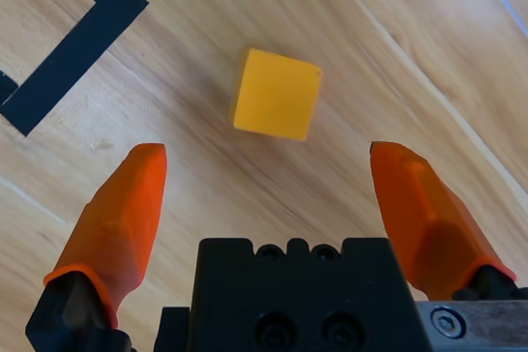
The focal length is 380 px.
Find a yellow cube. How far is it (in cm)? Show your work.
Pixel: (278, 95)
Opposite edges: (267, 134), (285, 56)
Span in the image = √((285 - 267)² + (134 - 56)²) = 80 px
Physical span ≈ 3.9 cm
Depth = focal length · physical span / span in the image = 380 · 3.9 / 80 = 18.5 cm
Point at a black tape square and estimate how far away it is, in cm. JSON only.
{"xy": [72, 54], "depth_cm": 20.6}
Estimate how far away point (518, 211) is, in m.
0.272
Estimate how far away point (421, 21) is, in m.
0.230
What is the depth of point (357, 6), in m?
0.222
